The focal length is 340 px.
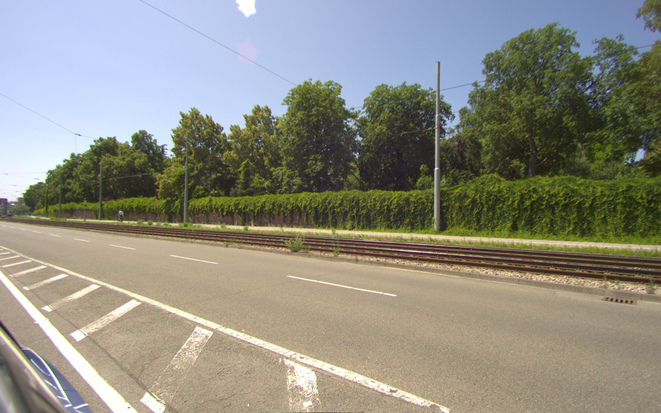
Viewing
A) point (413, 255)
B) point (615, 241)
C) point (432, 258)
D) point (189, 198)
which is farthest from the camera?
point (189, 198)

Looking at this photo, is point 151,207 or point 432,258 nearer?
point 432,258

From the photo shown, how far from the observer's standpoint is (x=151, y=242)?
18527 mm

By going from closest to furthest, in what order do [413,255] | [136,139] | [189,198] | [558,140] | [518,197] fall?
[413,255] < [518,197] < [558,140] < [189,198] < [136,139]

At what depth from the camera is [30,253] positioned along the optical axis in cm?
1282

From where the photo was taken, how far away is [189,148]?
46.7m

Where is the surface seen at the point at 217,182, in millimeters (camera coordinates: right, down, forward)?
(-14076, -2829, 44572)

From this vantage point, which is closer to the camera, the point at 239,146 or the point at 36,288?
the point at 36,288

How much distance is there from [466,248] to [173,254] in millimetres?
11582

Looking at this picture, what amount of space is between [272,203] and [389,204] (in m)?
12.2

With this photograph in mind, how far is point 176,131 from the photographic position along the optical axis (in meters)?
47.7

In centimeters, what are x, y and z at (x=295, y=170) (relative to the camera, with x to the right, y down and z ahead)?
(-287, -328, 3282)

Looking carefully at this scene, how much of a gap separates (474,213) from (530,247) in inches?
245

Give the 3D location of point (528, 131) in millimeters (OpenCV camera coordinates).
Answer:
(15687, -5514, 26471)

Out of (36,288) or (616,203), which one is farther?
(616,203)

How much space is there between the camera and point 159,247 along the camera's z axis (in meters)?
15.5

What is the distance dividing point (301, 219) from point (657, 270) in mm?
23171

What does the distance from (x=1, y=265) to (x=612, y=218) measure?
76.8ft

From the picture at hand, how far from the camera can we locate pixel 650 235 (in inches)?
592

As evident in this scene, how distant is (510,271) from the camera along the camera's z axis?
9.25 m

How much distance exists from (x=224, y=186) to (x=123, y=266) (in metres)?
36.6

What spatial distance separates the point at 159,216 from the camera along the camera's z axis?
155 ft

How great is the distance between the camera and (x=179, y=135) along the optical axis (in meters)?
46.6
